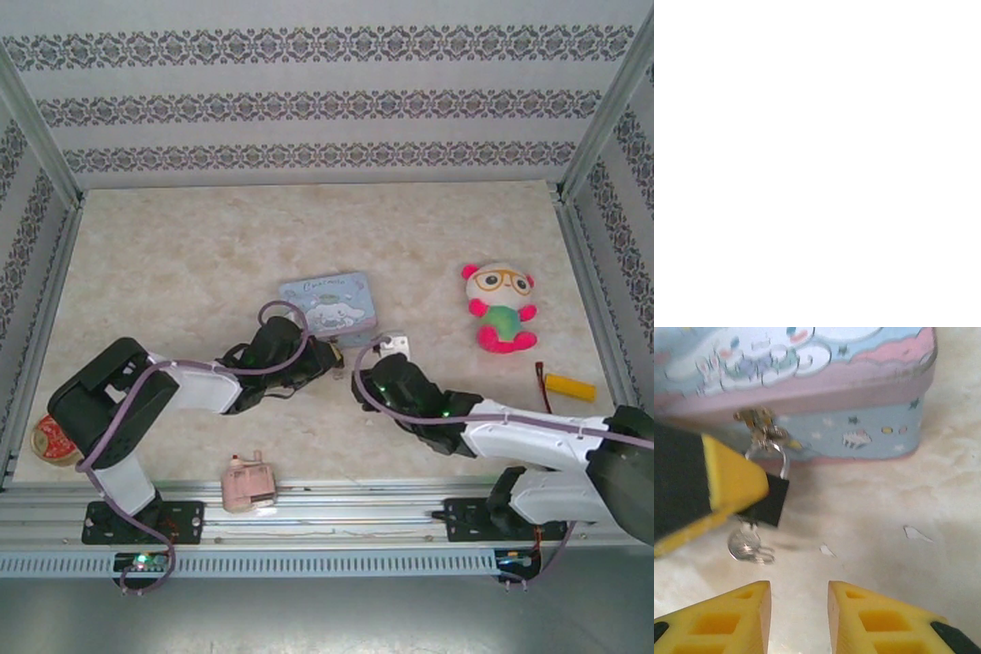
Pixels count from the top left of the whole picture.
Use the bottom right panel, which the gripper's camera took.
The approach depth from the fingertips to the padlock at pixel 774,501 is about 6 cm.
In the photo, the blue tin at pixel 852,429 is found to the right of the gripper.
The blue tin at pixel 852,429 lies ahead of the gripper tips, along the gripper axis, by 8 cm.
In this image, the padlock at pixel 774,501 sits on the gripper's left.
